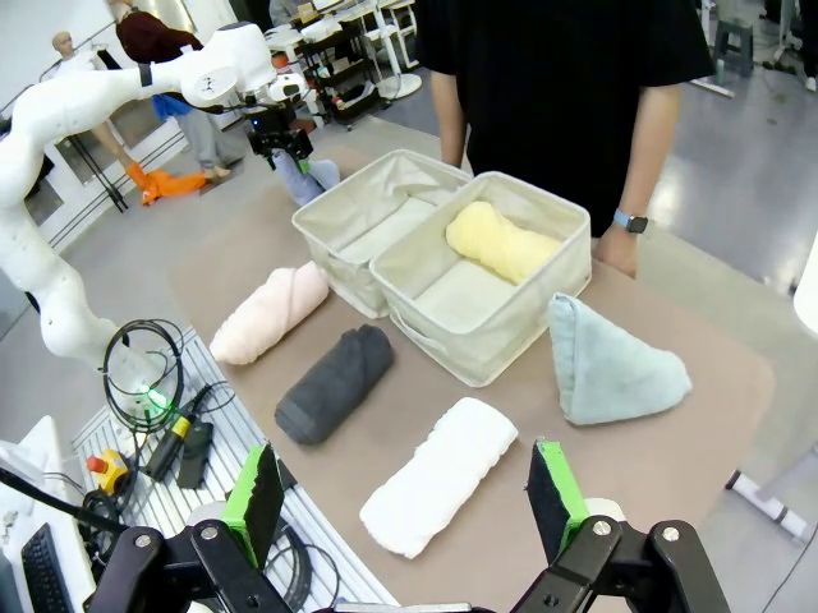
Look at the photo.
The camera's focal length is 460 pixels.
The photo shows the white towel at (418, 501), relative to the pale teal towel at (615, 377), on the left.
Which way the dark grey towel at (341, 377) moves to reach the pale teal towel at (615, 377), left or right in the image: right.
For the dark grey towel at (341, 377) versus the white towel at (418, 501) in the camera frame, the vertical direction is up.
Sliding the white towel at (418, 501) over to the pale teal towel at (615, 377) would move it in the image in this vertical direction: up.
